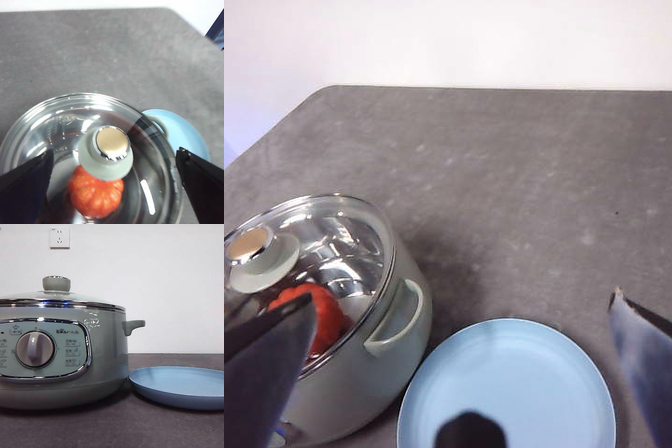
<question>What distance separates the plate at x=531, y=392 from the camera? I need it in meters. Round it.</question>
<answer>I'd say 0.42 meters.</answer>
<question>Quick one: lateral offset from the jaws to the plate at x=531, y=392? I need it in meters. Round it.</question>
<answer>From here, 0.07 meters right.</answer>
